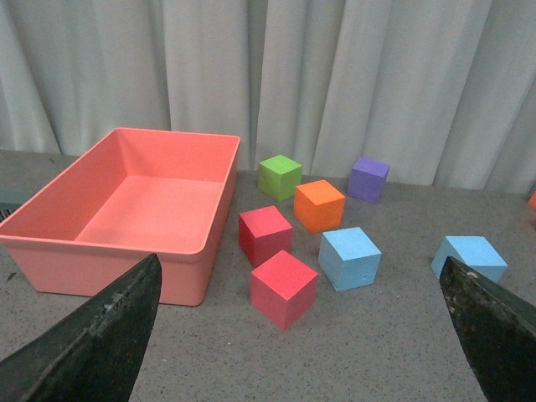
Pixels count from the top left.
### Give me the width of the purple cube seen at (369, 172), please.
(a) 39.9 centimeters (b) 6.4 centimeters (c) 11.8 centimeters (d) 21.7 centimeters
b

